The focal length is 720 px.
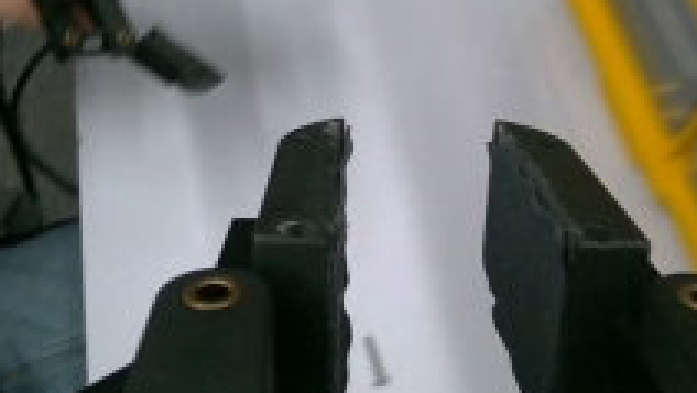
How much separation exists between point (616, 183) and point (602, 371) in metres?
0.333

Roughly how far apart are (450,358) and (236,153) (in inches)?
6.37

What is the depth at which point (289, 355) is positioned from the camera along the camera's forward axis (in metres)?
0.075

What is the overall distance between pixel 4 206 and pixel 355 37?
1.088 feet

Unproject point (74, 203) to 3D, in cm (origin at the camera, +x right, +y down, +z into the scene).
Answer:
(-42.0, 0.8, 110.3)

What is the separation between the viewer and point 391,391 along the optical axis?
0.350 meters

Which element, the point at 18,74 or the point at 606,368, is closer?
the point at 606,368

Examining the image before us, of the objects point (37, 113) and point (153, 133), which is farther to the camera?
point (37, 113)

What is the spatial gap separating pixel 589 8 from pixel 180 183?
25.5cm

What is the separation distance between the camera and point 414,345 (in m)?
0.359

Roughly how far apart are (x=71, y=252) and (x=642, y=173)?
380mm

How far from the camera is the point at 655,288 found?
7.1cm

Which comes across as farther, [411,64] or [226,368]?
[411,64]

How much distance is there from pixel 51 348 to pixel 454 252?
27.4 centimetres

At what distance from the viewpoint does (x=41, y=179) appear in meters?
1.131

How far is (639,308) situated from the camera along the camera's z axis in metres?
0.073

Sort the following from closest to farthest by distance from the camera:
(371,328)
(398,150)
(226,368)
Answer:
(226,368)
(371,328)
(398,150)

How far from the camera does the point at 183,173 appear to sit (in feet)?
1.329

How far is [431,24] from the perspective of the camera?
44.0cm

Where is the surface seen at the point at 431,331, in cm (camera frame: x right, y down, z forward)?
(4.1, 6.6, 36.1)

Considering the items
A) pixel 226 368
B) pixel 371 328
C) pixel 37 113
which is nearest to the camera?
pixel 226 368

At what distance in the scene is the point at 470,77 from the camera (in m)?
0.422

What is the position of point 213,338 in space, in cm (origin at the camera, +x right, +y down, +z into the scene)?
(-1.1, 1.2, 6.2)
